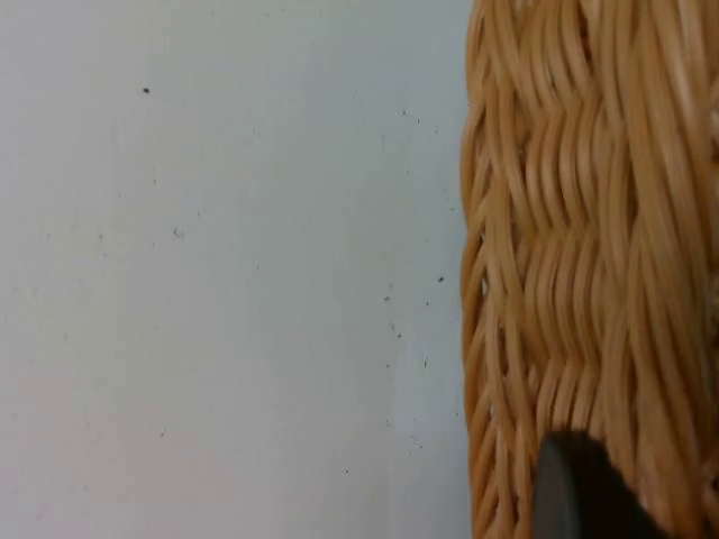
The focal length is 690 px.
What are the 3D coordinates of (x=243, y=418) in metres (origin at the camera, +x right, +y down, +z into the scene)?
(-0.041, 0.046, 0.232)

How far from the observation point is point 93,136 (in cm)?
20.5

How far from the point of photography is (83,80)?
204 mm

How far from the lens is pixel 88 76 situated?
0.204 meters

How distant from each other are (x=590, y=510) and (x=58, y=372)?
163 millimetres

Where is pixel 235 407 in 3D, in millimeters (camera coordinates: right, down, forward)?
(-43, 42, 231)

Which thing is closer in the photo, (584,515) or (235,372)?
(584,515)

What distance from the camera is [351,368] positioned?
23.3 cm

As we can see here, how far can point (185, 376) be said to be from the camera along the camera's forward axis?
8.80 inches

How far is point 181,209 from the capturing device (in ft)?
0.704

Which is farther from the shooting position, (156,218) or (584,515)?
(156,218)

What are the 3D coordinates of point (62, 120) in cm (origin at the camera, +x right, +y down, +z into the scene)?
(-8.7, -4.7, 20.1)

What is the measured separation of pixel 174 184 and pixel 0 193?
0.047 m

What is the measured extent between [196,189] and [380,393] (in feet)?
0.296

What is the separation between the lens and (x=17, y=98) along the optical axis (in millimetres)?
194

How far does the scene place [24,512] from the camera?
197 millimetres

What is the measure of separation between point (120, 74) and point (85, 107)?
0.015 m

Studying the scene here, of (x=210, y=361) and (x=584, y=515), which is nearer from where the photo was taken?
(x=584, y=515)

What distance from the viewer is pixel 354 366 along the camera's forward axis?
0.765 feet

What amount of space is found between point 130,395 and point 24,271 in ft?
0.159

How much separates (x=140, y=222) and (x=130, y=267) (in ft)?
0.046
